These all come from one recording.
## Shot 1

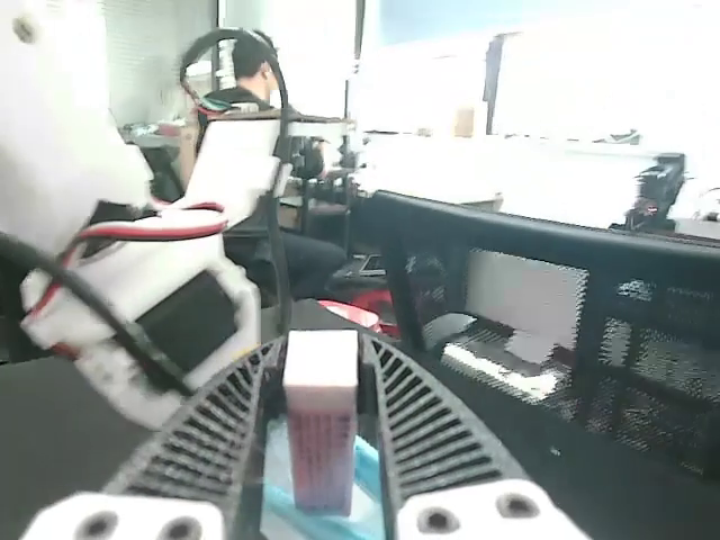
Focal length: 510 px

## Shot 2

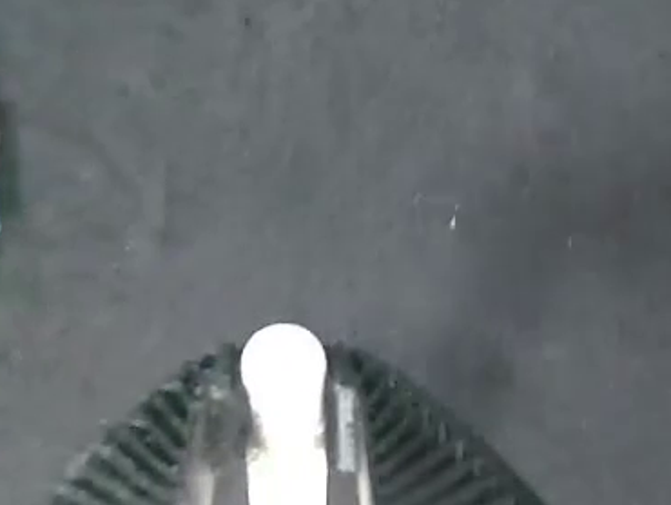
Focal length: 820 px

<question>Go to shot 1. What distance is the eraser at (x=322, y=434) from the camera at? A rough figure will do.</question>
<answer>12 cm.</answer>
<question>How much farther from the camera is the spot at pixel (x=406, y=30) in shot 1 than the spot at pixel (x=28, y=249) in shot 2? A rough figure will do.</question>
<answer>264 cm.</answer>
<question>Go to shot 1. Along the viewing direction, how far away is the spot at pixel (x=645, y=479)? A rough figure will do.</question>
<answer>40 cm.</answer>
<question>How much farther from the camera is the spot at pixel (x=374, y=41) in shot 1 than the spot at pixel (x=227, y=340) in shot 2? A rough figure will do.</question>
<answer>273 cm.</answer>
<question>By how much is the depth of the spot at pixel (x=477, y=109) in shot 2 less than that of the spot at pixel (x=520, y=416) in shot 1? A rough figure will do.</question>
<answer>33 cm.</answer>
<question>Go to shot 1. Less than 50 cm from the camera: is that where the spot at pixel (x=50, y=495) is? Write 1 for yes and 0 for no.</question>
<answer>1</answer>
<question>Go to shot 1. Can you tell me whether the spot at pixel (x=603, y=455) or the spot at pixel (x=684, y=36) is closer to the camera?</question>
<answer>The spot at pixel (x=603, y=455).</answer>
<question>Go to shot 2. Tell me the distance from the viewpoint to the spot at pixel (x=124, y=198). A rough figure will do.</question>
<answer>16 cm.</answer>
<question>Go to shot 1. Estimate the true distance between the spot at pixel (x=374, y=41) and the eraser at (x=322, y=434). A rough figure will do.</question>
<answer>308 cm.</answer>
